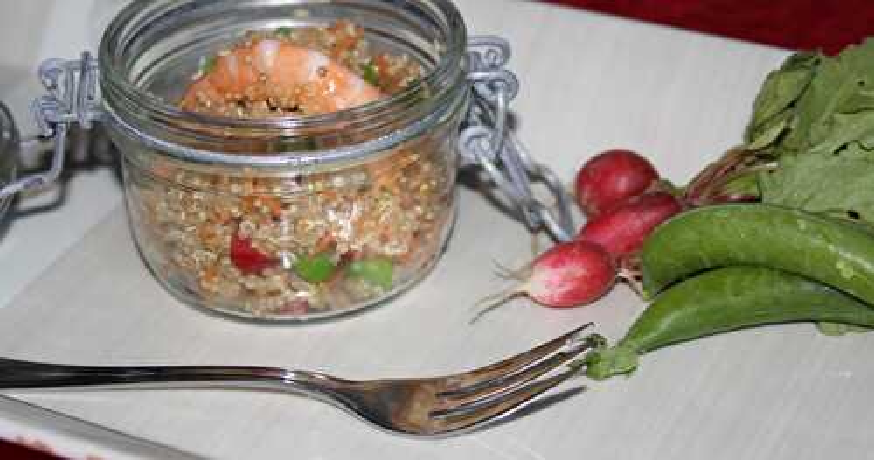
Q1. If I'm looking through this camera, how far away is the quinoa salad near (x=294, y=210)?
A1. 49.7 cm

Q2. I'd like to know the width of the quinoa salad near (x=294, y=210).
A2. 8.0 cm

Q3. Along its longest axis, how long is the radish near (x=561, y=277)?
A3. 3.5 cm

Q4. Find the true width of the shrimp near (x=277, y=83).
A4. 1.8 cm

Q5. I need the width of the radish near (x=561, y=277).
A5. 1.5 cm

